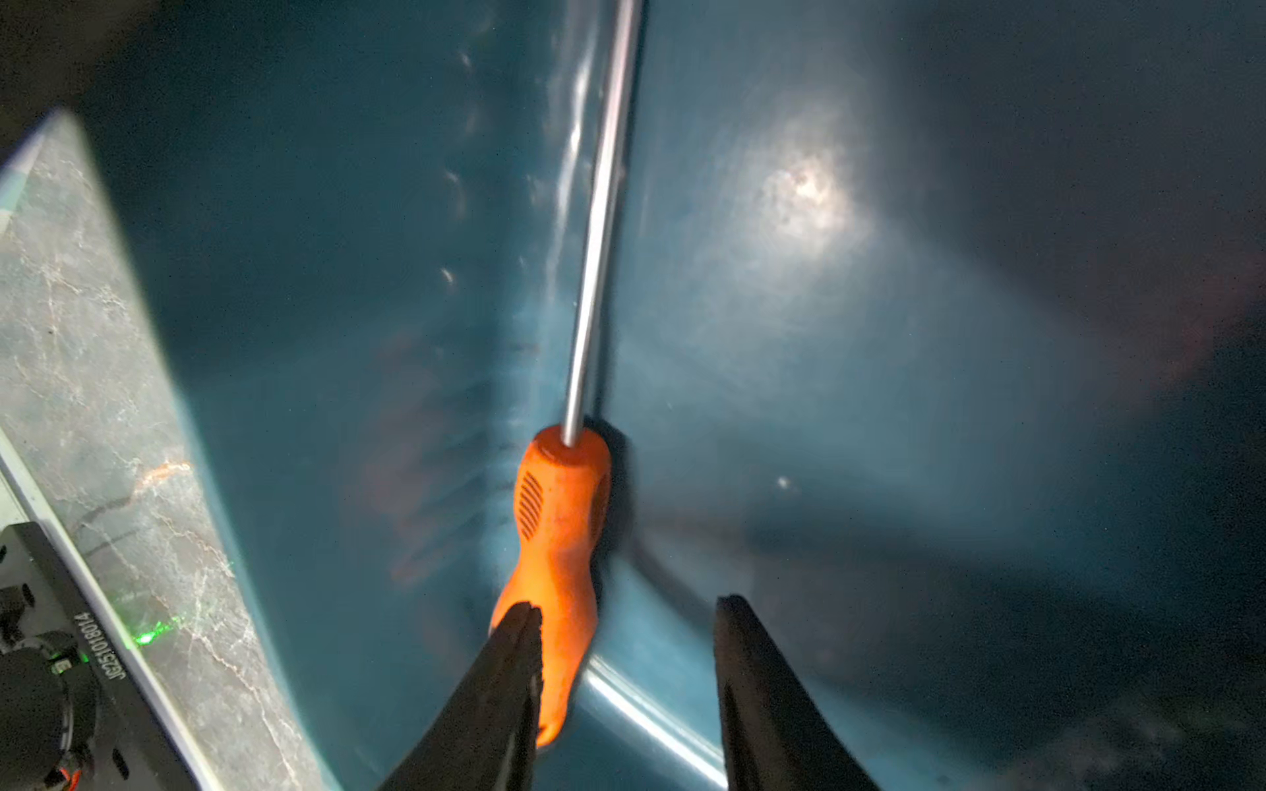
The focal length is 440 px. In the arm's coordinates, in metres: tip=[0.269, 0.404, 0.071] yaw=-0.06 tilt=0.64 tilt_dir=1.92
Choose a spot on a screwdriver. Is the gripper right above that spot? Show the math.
Screwdriver: pixel (558, 548)
Spot straight below the gripper: (649, 603)
Offset right in the picture ≈ -0.019 m
Offset up in the picture ≈ 0.015 m
Picture right, in the arm's axes = (cos(yaw), sin(yaw)) = (cos(-0.06), sin(-0.06)) = (0.998, -0.060)
Picture up, in the arm's axes = (-sin(yaw), cos(yaw)) = (0.060, 0.998)
Move = offset right × picture right + offset up × picture up = -0.019 × (0.998, -0.060) + 0.015 × (0.060, 0.998) = (-0.018, 0.016) m
New position = tip + move = (0.269, 0.404) + (-0.018, 0.016) = (0.251, 0.420) m
Length of the move = √((-0.018)² + 0.016²) = 0.024 m
Lined up (within 0.02 m)? 0.024 ≥ 0.02, so no
